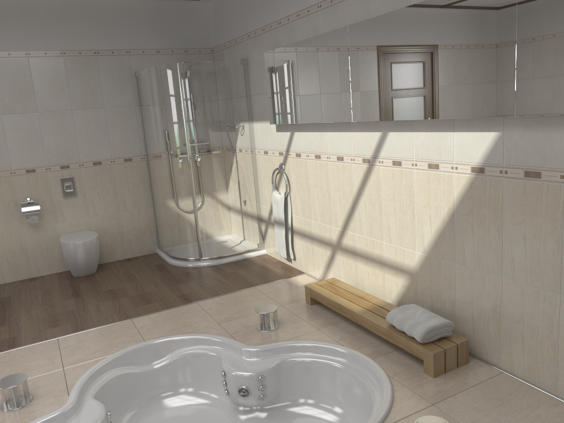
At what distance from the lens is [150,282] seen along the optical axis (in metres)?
4.38

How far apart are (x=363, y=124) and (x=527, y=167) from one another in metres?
1.21

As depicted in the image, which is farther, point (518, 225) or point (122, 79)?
point (122, 79)

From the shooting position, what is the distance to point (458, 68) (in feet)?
7.80

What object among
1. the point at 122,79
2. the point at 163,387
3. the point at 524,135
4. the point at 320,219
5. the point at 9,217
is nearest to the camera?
the point at 524,135

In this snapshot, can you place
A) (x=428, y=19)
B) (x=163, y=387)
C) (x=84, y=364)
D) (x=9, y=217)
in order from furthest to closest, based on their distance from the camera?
(x=9, y=217) → (x=163, y=387) → (x=84, y=364) → (x=428, y=19)

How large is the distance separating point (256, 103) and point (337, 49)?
1.52 m

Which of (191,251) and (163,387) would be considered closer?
(163,387)

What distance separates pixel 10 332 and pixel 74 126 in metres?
2.12

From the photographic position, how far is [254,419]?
291 centimetres

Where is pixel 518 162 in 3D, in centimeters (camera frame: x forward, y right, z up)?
(227, 110, 23)

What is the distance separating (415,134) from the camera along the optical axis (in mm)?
2826

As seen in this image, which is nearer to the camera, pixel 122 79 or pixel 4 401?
pixel 4 401

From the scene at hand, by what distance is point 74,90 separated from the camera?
4734 millimetres

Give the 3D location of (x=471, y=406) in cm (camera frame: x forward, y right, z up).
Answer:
(227, 88, -90)

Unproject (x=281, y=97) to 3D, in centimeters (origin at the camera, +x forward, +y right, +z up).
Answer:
(398, -1, 93)

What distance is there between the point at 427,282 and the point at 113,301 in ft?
8.20

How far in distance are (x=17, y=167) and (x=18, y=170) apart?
3 centimetres

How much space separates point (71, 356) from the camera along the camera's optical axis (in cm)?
308

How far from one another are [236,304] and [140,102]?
2.46m

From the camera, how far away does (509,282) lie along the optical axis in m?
2.42

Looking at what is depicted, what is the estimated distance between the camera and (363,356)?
275 centimetres

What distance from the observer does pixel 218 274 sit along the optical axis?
444cm
